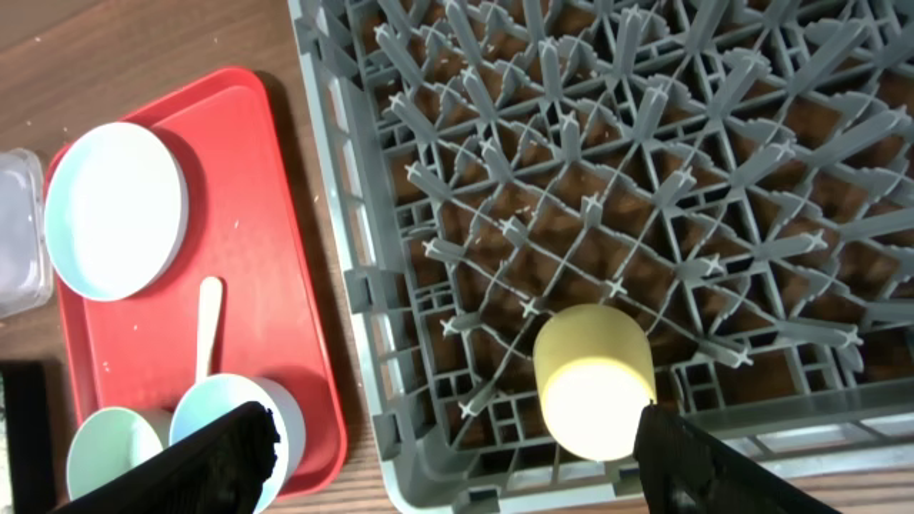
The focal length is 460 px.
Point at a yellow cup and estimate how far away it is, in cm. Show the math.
Position in the image: (591, 349)
Edges: (539, 390), (653, 374)
Apparent size = √((653 - 539)² + (390 - 374)²) = 115 px
True size ≈ 5.8 cm
Depth = focal length · true size / apparent size = 460 · 5.8 / 115 = 23.2 cm
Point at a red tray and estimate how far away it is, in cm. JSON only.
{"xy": [132, 336], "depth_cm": 47.7}
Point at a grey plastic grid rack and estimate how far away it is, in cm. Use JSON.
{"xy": [633, 156], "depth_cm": 35.0}
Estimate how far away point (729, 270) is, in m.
0.324
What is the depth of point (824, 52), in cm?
27.4
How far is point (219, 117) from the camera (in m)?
0.467
